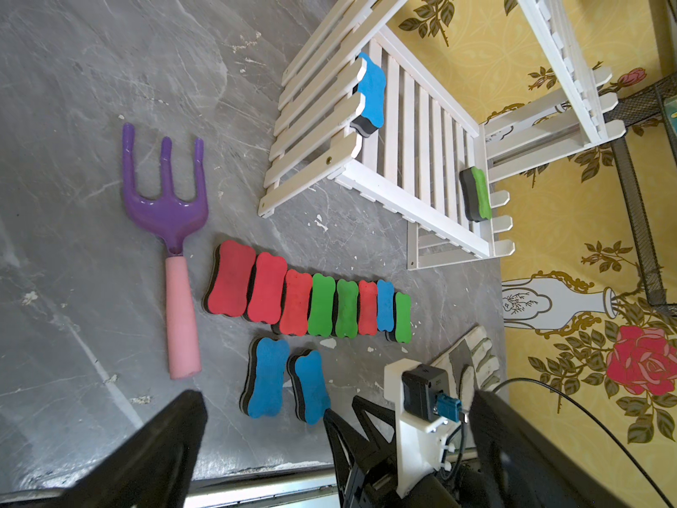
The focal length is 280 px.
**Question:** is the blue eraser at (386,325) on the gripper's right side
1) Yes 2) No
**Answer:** 1) Yes

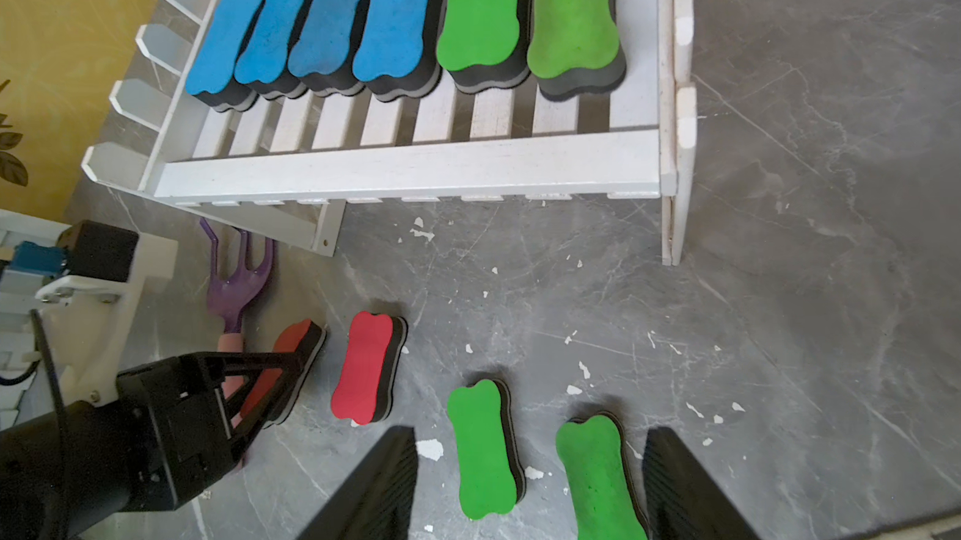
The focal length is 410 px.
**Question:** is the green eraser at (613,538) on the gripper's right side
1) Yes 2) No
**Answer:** 1) Yes

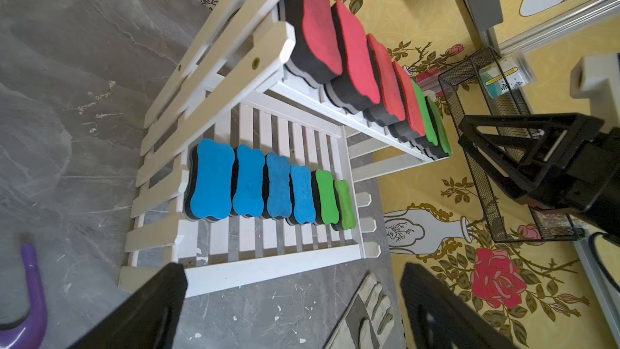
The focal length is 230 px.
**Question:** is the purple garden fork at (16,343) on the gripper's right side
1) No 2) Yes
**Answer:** 1) No

